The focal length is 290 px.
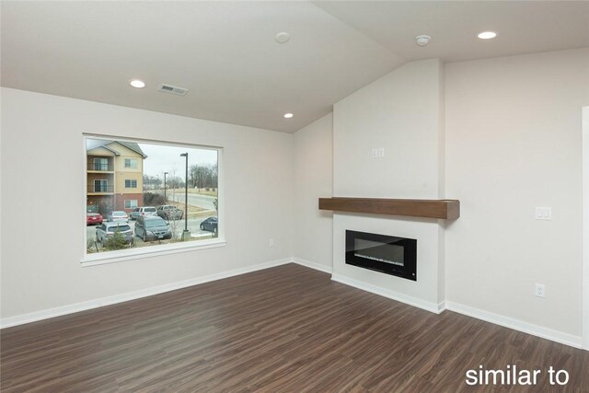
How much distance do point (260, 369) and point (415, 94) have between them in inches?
134

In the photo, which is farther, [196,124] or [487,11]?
[196,124]

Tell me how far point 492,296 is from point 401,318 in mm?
1020

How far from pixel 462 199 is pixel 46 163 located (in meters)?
4.73

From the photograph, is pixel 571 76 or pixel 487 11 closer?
pixel 487 11

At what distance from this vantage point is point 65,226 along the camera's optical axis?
3.37 metres

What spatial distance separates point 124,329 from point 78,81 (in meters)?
2.63

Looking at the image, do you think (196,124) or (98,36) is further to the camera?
(196,124)

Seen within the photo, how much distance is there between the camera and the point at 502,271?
10.4 feet

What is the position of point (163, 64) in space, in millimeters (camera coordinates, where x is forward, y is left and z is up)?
(2996, 1338, 1343)

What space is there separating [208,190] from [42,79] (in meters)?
2.40

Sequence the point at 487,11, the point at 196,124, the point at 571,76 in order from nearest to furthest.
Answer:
the point at 487,11
the point at 571,76
the point at 196,124

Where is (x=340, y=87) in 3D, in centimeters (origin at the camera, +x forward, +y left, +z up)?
(405, -63, 150)

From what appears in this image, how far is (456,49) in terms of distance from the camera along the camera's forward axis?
308 cm

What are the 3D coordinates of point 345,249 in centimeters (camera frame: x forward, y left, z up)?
(444, -77, -81)

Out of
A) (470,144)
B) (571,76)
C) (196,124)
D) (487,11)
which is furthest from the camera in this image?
(196,124)

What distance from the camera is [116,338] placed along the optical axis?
9.35 ft

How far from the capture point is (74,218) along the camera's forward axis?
3.43m

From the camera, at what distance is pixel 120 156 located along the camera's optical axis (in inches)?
155

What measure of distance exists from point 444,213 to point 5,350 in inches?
175

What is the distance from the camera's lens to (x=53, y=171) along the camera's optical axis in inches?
129

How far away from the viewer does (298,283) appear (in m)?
4.47

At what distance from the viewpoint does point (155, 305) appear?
3.64 meters
